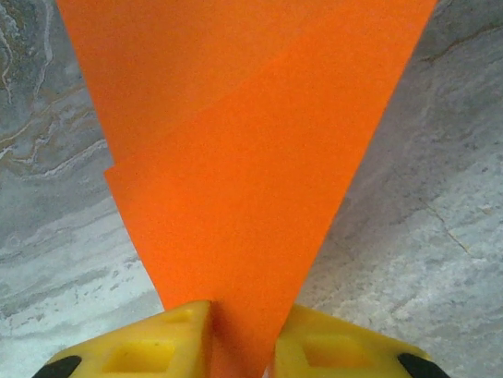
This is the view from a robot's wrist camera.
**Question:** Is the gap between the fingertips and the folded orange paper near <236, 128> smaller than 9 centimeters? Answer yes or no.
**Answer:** yes

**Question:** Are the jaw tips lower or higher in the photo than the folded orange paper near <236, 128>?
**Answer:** lower

